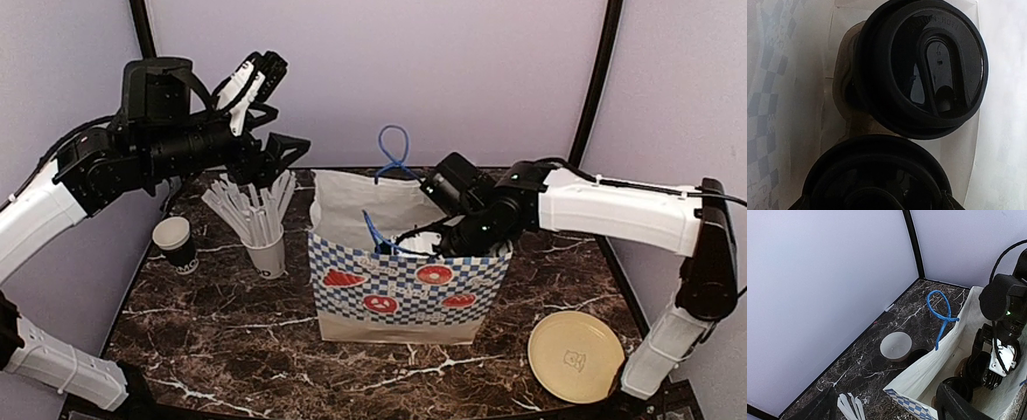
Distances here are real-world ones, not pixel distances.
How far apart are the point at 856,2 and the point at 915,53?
0.164m

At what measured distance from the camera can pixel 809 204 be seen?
3.01 inches

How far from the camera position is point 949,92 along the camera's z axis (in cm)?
10.2

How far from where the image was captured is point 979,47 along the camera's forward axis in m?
0.103

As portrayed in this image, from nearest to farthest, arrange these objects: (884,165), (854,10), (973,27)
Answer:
1. (884,165)
2. (973,27)
3. (854,10)

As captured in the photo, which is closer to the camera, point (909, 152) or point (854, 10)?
point (909, 152)

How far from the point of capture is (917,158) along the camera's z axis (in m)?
0.090

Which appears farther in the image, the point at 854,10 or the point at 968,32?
the point at 854,10

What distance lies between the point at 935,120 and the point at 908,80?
2.5 centimetres

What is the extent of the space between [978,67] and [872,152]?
0.078 meters

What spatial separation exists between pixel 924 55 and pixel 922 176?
0.059m

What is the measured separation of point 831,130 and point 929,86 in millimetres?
145

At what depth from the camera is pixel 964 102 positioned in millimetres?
102

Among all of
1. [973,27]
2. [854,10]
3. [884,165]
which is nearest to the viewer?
[884,165]

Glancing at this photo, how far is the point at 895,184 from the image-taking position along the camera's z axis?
3.17 inches

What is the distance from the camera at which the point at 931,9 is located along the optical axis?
0.302 ft

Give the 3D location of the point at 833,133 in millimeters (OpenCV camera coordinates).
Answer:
(-60, 32, 207)

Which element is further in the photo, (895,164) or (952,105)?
(952,105)

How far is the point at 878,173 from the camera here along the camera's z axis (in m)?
0.080

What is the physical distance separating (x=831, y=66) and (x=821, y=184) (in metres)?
0.156

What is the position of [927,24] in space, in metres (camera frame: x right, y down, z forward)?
(0.022, -0.043, 0.093)

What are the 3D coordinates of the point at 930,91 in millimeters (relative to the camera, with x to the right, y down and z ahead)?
(22, -7, 94)

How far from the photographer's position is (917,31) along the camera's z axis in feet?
0.303
